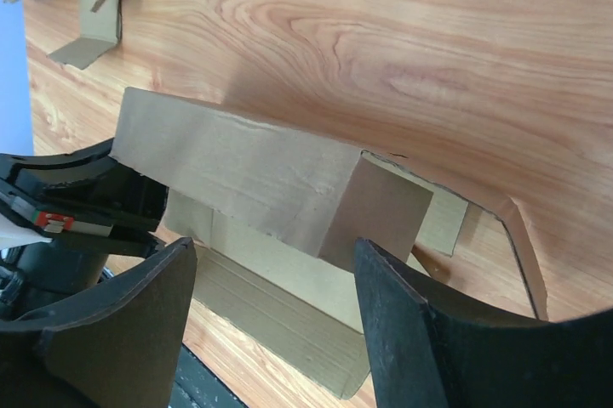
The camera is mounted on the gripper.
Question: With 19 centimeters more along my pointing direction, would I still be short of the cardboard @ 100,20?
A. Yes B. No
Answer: A

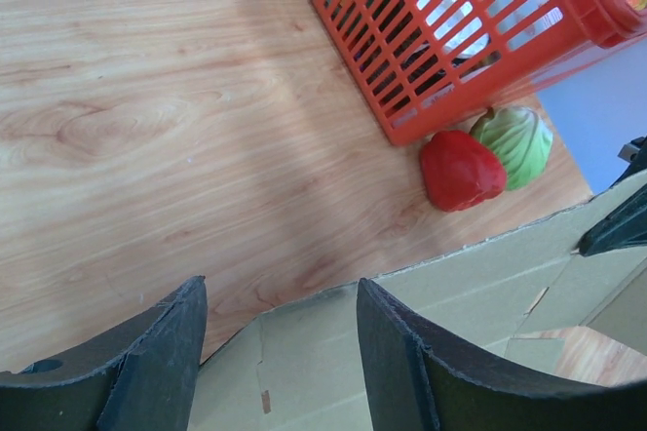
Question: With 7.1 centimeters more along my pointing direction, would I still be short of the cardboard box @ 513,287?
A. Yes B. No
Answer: B

